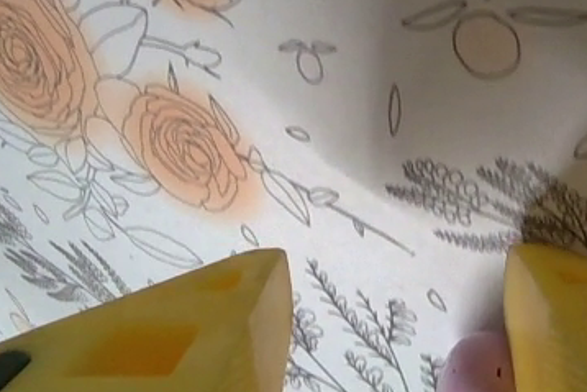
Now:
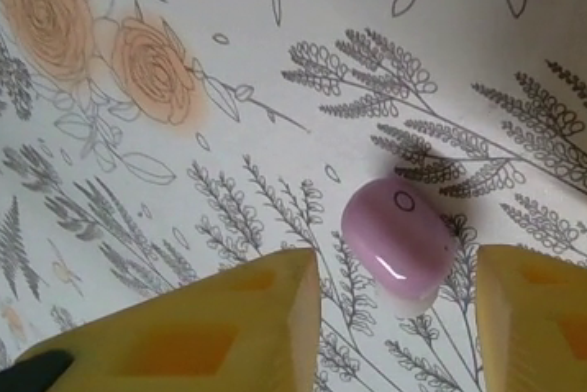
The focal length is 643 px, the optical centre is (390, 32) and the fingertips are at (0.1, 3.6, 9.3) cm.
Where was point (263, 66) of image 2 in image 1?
[358, 174]
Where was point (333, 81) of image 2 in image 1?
[463, 209]
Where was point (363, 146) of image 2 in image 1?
[489, 282]
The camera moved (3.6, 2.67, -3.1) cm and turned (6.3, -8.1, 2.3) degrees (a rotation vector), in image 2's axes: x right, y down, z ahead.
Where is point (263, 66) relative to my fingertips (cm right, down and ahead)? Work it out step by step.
Match in image 1: (358, 174)
Lens distortion: small
Without the rotation = (358, 174) rotated by (-6.3, 8.1, -2.3) degrees = (457, 250)
Shift in x = 457 - 263 = 194 px
Pixels from centre = 457 - 390 = 67 px
Depth = (focal length * move right - pixels from centre * move ahead) / shift = (643 * 3.6 - 67 * (-3.1)) / 194 = (2314.8 - (-207.7)) / 194 = 2522.5 / 194 = 13.0 cm
Right of the camera = (x - centre x) * depth / focal length = (263 - 390) * 13.0 / 643 = -2.6 cm
Down from the camera = (y - centre y) * depth / focal length = (66 - 32) * 13.0 / 643 = 0.7 cm
Offset = (right, down, depth) - fingertips = (-2.6, 0.7, 13.0) - (0.1, 3.6, 9.3) = (-2.7, -2.9, 3.7) cm
Between the fingers? no
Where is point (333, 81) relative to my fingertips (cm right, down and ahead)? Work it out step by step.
Match in image 1: (463, 209)
Lens distortion: small
Without the rotation = (463, 209) rotated by (-6.3, 8.1, -2.3) degrees = (571, 289)
Shift in x = 571 - 333 = 238 px
Pixels from centre = 571 - 390 = 181 px
Depth = (focal length * move right - pixels from centre * move ahead) / shift = (643 * 3.6 - 181 * (-3.1)) / 238 = (2314.8 - (-561.1)) / 238 = 2875.9 / 238 = 12.1 cm
Right of the camera = (x - centre x) * depth / focal length = (333 - 390) * 12.1 / 643 = -1.1 cm
Down from the camera = (y - centre y) * depth / focal length = (81 - 32) * 12.1 / 643 = 0.9 cm
Offset = (right, down, depth) - fingertips = (-1.1, 0.9, 12.1) - (0.1, 3.6, 9.3) = (-1.2, -2.7, 2.8) cm
Between the fingers? no
